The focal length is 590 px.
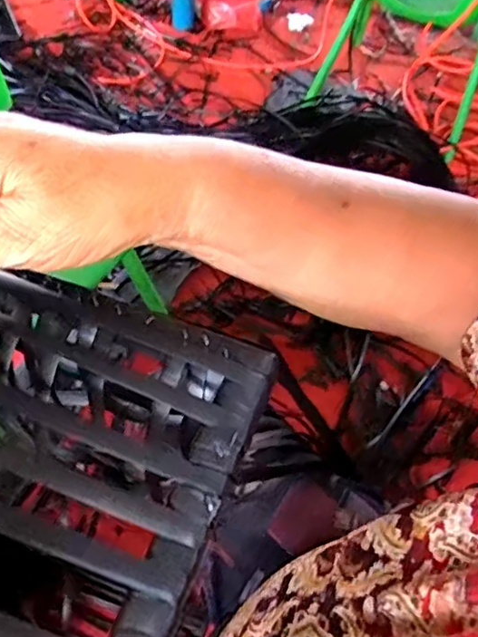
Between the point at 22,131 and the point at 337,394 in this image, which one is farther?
the point at 337,394

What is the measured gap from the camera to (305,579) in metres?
0.341

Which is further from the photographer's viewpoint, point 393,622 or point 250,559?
point 250,559

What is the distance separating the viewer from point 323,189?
0.272 meters

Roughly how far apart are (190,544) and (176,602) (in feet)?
0.060

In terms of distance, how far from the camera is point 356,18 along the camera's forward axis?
57.40 inches

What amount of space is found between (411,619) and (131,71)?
1431mm

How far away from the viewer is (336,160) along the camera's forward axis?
1.349 m

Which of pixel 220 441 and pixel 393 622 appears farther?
pixel 393 622

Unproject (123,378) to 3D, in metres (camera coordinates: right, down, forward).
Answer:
(-0.046, 0.024, 0.235)

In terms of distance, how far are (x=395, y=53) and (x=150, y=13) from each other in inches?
27.23

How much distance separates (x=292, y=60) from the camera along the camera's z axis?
1502 mm

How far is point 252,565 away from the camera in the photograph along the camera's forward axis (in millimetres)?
456

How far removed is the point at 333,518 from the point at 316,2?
1.646m

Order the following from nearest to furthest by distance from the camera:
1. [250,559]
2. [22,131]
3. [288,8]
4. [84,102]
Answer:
[22,131] < [250,559] < [84,102] < [288,8]

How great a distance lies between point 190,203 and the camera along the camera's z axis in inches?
9.28

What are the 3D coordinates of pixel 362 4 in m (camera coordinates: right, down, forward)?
(0.301, -0.770, 1.398)

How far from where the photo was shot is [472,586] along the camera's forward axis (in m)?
0.244

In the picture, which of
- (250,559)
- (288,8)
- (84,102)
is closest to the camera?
(250,559)

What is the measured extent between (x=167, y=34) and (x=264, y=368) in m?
1.479

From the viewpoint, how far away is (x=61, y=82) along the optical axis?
1352 millimetres

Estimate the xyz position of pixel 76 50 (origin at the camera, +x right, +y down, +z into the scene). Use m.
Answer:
(-0.425, -0.703, 1.495)

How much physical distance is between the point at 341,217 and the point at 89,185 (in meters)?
0.121
